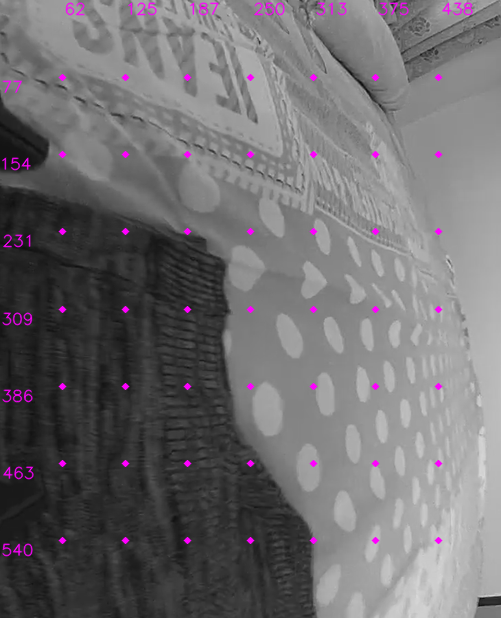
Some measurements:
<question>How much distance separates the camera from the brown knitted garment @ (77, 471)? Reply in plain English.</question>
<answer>About 13.1 centimetres from the camera.</answer>
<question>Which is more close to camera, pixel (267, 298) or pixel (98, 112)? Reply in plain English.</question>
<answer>The nearer one is pixel (98, 112).</answer>
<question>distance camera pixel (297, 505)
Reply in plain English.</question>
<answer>24.2 centimetres.</answer>
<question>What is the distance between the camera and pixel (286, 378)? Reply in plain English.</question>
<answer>I'd estimate 26.4 centimetres.</answer>
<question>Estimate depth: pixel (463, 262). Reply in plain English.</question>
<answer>The camera is 186.6 centimetres from pixel (463, 262).</answer>
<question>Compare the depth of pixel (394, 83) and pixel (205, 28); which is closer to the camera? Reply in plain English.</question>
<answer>Pixel (205, 28) is in front.</answer>
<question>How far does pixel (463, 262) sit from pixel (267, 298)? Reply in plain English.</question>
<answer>That's roughly 192.0 centimetres.</answer>
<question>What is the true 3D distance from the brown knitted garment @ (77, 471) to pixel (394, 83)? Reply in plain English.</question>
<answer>Just about 116.3 centimetres.</answer>
